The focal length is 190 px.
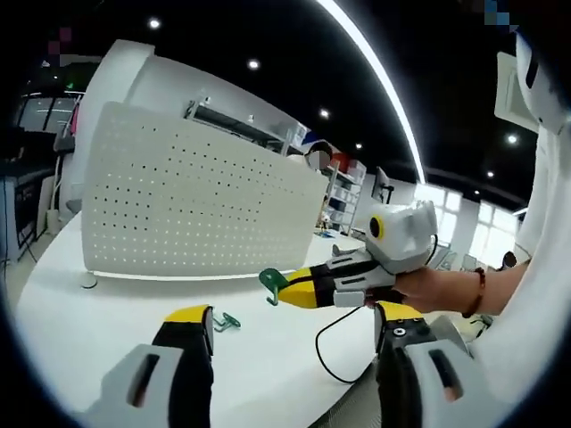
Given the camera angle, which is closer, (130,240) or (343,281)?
(343,281)

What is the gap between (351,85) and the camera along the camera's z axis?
2313 millimetres

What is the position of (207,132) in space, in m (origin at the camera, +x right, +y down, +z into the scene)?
(-0.180, -0.187, 0.352)

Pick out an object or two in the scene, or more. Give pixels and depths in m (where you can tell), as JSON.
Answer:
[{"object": "small green hook", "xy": [227, 321], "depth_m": 0.322}, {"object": "white desk", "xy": [116, 330]}, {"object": "white perforated mounting plate", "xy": [192, 201], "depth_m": 0.377}, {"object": "green hook assembly", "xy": [272, 283], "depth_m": 0.197}, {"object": "black cable", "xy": [318, 346]}]

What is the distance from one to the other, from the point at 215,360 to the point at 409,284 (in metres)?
0.295

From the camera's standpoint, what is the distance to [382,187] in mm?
2058

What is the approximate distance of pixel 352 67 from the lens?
187.4 centimetres

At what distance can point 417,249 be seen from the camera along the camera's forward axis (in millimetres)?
158

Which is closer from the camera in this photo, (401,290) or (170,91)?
(401,290)

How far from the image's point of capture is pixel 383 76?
1391 millimetres

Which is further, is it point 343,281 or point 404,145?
point 404,145

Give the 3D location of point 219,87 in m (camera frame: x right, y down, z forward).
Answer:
(-1.100, -2.049, 2.289)

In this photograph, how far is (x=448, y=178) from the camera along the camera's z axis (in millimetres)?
3921

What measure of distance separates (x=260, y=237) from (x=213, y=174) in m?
0.231

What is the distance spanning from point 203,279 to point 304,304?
365 millimetres

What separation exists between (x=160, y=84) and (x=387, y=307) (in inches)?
121.93

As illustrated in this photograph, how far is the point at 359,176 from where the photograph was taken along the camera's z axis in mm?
4883

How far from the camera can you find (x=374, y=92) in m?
2.274
